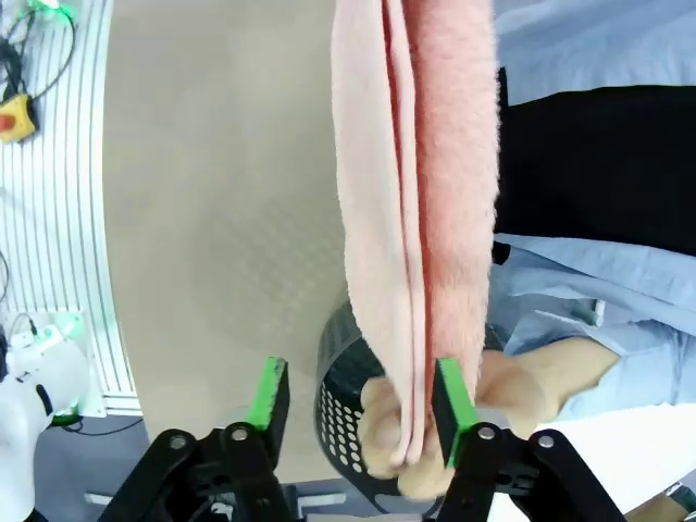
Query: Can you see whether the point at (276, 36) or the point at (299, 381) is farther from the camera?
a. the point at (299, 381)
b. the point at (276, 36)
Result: a. the point at (299, 381)
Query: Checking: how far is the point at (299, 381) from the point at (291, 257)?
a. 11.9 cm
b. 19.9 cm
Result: b. 19.9 cm
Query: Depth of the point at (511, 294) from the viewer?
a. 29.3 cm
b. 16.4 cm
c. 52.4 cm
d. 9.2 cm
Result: c. 52.4 cm
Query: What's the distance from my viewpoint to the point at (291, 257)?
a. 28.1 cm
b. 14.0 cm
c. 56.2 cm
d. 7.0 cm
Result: c. 56.2 cm
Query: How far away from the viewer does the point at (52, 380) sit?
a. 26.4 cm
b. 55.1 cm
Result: b. 55.1 cm
